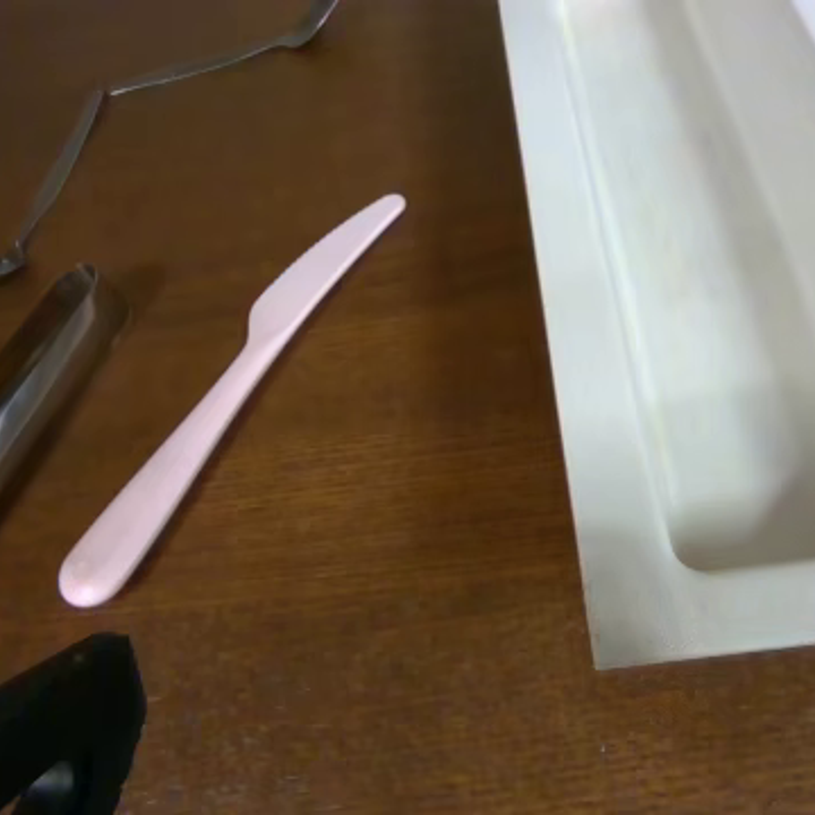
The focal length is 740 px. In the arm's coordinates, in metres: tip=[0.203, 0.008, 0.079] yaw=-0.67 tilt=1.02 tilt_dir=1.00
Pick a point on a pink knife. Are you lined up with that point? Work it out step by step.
Pink knife: at (116, 542)
Where the gripper would land if lowered straight down: (551, 760)
Offset right in the image ≈ -0.127 m
Offset up in the image ≈ 0.060 m
Image right, in the arm's axes = (cos(yaw), sin(yaw)) = (cos(-0.67), sin(-0.67)) = (0.784, -0.621)
Image up, in the arm's axes = (-sin(yaw), cos(yaw)) = (0.621, 0.784)
Move = offset right × image right + offset up × image up = -0.127 × (0.784, -0.621) + 0.060 × (0.621, 0.784) = (-0.062, 0.126) m
Target = tip + move = (0.203, 0.008) + (-0.062, 0.126) = (0.141, 0.134) m
Length of the move = √((-0.062)² + 0.126²) = 0.140 m
Lined up (within 0.02 m)? 0.140 ≥ 0.02, so no
